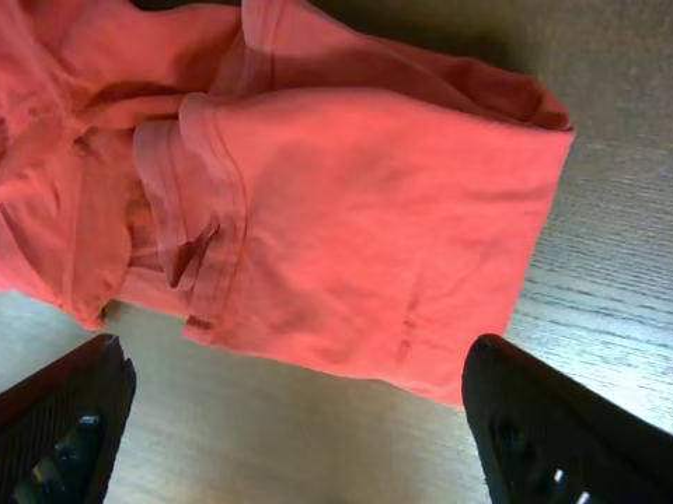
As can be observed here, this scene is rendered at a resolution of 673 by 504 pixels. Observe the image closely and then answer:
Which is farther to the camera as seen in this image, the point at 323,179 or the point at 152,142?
the point at 152,142

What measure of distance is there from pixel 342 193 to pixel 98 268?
175 millimetres

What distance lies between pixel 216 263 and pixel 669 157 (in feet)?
0.742

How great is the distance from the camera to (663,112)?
21.7cm

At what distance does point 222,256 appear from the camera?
244 millimetres

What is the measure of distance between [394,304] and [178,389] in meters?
0.197

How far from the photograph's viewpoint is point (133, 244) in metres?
0.279

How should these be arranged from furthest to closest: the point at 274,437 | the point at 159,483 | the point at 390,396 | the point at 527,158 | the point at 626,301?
1. the point at 159,483
2. the point at 274,437
3. the point at 390,396
4. the point at 626,301
5. the point at 527,158

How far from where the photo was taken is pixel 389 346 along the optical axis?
0.246 meters

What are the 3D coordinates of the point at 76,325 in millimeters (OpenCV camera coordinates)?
(-203, 58, 338)

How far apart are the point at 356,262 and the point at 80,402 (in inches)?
6.43

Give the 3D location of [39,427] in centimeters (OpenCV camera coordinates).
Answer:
(-4.5, 2.7, 6.5)

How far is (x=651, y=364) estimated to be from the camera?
0.845 ft

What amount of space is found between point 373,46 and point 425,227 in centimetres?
8.4

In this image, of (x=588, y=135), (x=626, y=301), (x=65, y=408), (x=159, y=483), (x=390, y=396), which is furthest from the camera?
(x=159, y=483)

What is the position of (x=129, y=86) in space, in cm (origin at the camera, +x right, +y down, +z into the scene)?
(-11.3, -9.1, 23.9)

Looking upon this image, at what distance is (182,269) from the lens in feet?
0.859

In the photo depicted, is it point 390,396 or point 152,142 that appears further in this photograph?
point 390,396

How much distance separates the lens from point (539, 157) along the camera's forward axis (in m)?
0.194

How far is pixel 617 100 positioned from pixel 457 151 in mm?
85

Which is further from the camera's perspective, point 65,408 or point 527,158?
point 527,158

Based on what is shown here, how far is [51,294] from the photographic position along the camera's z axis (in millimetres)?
291

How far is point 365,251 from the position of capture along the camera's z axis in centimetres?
22.5
